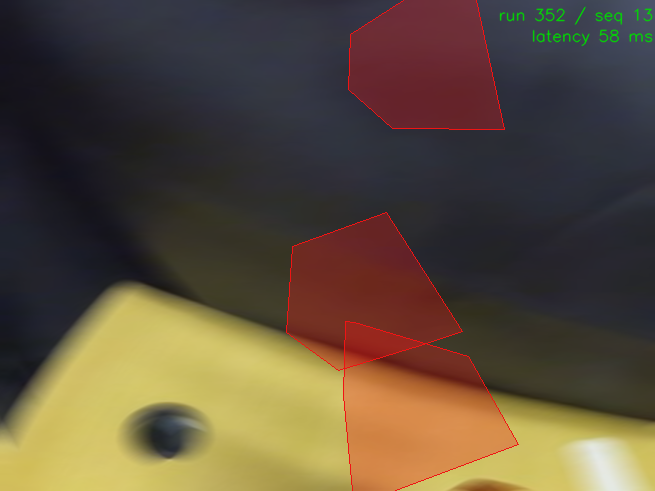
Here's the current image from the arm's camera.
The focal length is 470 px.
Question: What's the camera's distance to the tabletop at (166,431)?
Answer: around 0.309 m

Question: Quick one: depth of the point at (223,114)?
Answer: around 0.250 m

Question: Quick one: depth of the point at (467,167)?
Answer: around 0.223 m

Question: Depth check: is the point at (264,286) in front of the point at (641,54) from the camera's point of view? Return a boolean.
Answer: false

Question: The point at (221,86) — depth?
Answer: around 0.240 m

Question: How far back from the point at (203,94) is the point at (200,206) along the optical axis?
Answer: around 0.060 m

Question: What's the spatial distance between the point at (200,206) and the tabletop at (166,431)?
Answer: around 0.182 m

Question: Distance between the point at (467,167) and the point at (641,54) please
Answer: around 0.109 m

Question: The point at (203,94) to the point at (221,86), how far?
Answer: around 0.014 m

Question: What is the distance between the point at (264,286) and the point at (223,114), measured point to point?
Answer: around 0.151 m

